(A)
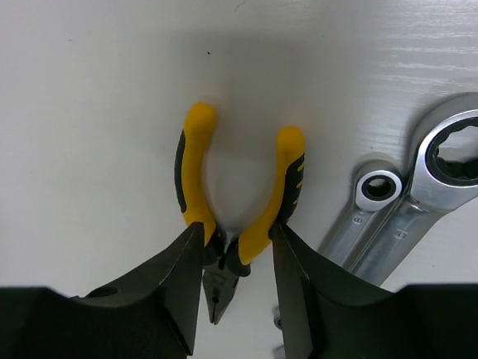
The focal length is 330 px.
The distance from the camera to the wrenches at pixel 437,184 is 12 centimeters.
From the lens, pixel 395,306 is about 4 centimeters away.
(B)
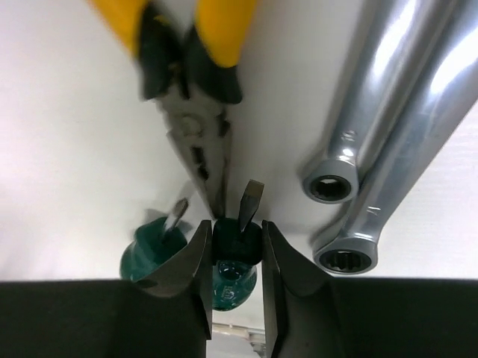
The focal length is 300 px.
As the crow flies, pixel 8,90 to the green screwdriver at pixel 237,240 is 11 centimeters.
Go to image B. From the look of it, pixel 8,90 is 12 centimeters from the camera.
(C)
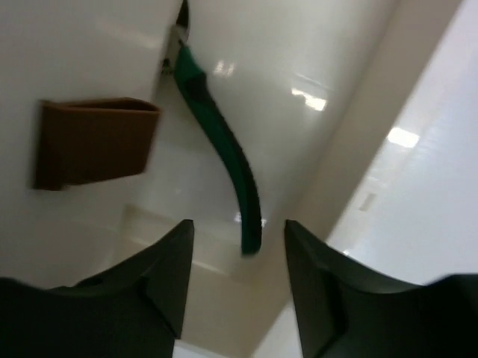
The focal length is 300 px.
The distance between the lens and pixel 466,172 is 19 centimeters.
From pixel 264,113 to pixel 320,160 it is 5 centimeters.
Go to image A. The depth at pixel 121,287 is 8 centimeters.
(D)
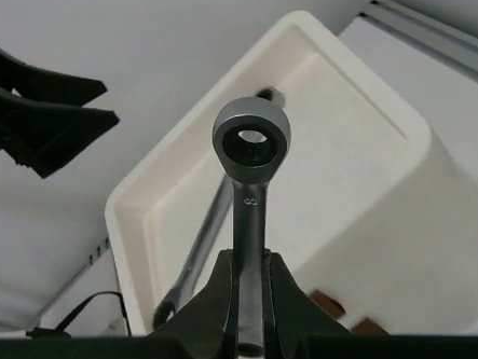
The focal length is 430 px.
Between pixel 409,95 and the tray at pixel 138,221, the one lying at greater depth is pixel 409,95.
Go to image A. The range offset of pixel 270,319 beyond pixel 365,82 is 10 centimeters.
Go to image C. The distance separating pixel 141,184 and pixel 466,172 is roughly 22 centimeters.
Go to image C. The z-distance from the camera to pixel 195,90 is 16 centimeters.
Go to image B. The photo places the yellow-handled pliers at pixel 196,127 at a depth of 10 centimeters.
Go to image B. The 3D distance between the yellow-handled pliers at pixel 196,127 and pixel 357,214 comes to 8 centimeters.
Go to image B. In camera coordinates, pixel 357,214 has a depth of 12 centimeters.
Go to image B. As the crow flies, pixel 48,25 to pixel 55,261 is 24 centimeters.
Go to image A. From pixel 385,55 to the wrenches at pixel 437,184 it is 5 centimeters.
